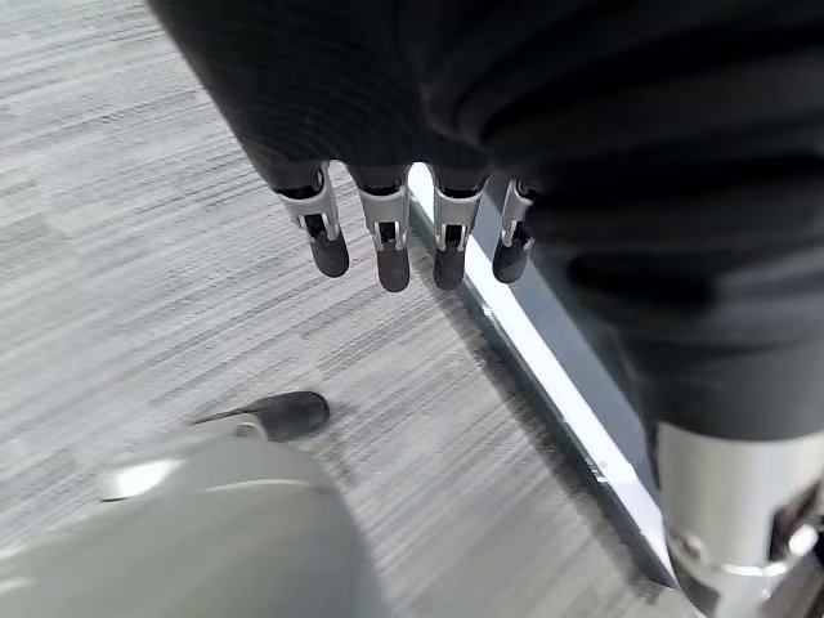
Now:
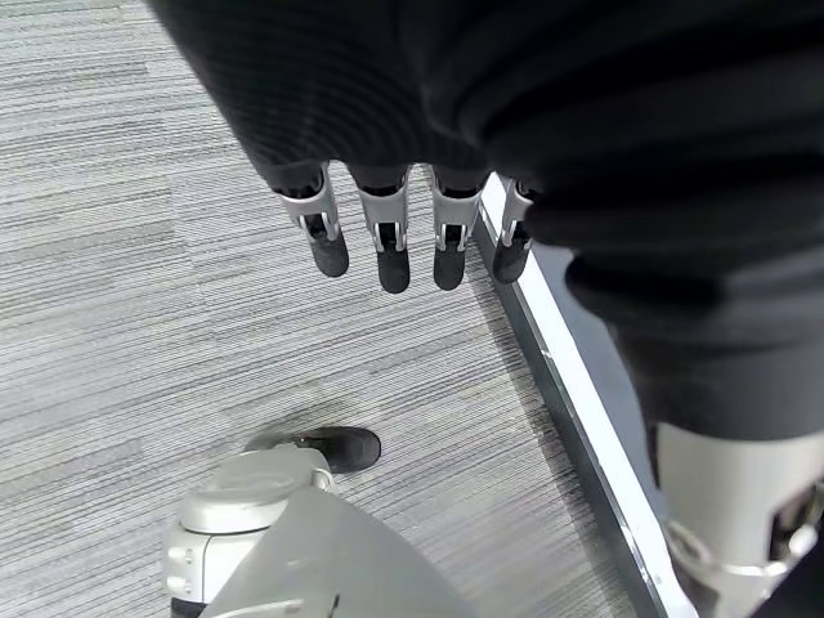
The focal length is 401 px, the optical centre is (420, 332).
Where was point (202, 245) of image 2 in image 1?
[85, 233]
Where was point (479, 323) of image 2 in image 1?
hidden
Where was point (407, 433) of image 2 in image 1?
[352, 386]
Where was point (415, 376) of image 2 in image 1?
[350, 328]
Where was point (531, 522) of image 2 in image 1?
[490, 443]
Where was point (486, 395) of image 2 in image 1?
[426, 333]
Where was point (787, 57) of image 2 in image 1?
on the gripper
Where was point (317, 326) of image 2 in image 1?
[233, 297]
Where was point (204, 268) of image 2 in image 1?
[92, 258]
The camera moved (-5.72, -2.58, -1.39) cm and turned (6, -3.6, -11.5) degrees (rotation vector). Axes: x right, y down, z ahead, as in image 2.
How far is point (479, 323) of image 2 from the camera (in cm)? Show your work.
Match in image 1: hidden, so can't triangulate
Depth by eye ~ 60.0 cm
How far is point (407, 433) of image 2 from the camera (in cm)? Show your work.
Match in image 1: (352, 386)
Lens distortion: small
Without the rotation = (352, 386) rotated by (-6, 3.6, 11.5) degrees = (363, 416)
Disparity in x = 363 - 407 = -44 px
Pixels from centre = 363 - 420 = -57 px
Depth = (focal length * move right - pixels from centre * move ahead) / disparity = (401 * (-5.72) - (-57) * (-1.39)) / (-44) = (-2293.72 - 79.23) / (-44) = -2372.95 / (-44) = 53.9 cm
